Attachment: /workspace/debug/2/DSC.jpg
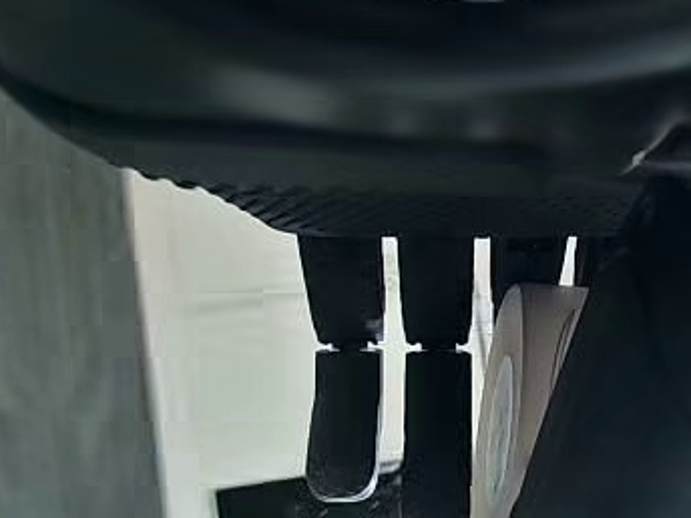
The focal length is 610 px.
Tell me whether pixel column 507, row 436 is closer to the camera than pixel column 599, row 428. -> No.
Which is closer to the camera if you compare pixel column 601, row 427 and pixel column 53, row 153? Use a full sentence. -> Between pixel column 53, row 153 and pixel column 601, row 427, the nearer to the camera turns out to be pixel column 601, row 427.
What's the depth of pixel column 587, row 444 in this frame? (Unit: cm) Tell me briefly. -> Pixel column 587, row 444 appears at a camera distance of 6.4cm.
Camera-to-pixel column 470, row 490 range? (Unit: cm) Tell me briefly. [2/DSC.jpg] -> From the lens, pixel column 470, row 490 is about 13.2cm away.
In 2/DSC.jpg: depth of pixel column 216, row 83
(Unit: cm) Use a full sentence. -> In camera coordinates, pixel column 216, row 83 has a depth of 5.8cm.
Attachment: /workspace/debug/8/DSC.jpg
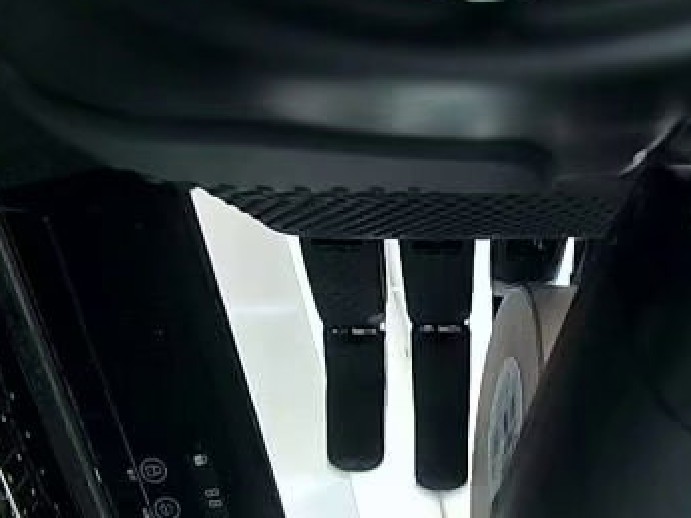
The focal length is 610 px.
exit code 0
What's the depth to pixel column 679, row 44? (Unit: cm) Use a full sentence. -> Pixel column 679, row 44 has a depth from the camera of 4.5cm.
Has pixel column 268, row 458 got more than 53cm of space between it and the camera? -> No.
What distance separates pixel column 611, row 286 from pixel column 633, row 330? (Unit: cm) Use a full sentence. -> From pixel column 611, row 286 to pixel column 633, row 330 it is 0.6cm.
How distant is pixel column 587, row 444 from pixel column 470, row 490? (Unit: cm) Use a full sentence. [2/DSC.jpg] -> The actual distance between pixel column 470, row 490 and pixel column 587, row 444 is close to 7.5cm.
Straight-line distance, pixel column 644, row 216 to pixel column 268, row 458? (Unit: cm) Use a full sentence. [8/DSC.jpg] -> The segment joining pixel column 644, row 216 and pixel column 268, row 458 has a length of 34.2cm.
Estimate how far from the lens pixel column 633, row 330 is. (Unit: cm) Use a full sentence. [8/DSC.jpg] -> The distance from the camera to pixel column 633, row 330 is 5.7cm.
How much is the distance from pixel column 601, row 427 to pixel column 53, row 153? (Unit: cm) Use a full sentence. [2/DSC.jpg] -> As the crow flies, pixel column 601, row 427 to pixel column 53, row 153 is 150.4cm.
